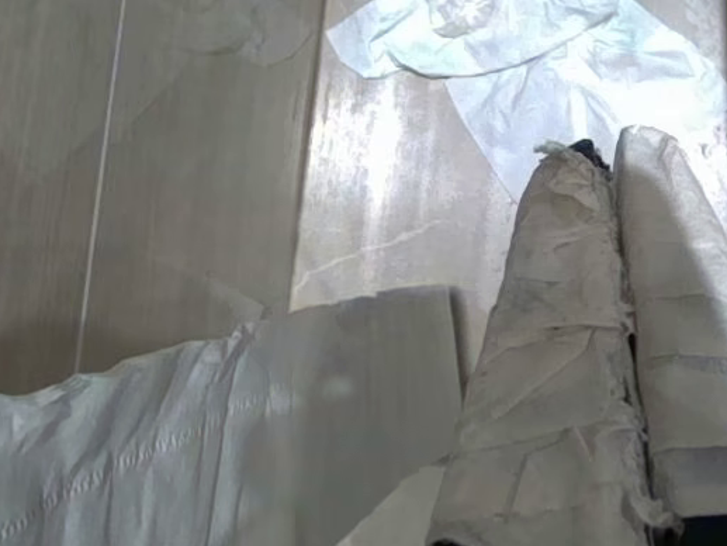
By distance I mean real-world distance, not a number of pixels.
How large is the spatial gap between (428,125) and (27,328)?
335 millimetres

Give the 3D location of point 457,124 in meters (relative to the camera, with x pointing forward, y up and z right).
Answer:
(0.612, 0.100, 0.065)

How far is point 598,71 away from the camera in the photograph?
0.598 m

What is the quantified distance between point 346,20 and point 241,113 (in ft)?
0.506

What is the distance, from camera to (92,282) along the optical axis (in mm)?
382

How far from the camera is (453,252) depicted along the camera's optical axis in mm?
611

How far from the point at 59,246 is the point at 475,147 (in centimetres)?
32.2

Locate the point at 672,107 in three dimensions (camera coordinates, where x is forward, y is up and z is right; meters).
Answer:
(0.598, 0.113, 0.212)

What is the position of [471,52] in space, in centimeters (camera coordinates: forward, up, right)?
(60.8, 14.9, 7.4)

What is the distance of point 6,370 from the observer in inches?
13.29

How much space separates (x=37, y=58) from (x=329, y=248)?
321 mm

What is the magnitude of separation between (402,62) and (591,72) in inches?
5.03

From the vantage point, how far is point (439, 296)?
58.4cm

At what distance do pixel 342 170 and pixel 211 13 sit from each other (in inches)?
7.62

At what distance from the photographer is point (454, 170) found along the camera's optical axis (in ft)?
2.007

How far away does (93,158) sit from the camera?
1.210 feet

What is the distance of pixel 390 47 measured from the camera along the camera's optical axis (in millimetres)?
618

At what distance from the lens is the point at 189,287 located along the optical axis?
475mm
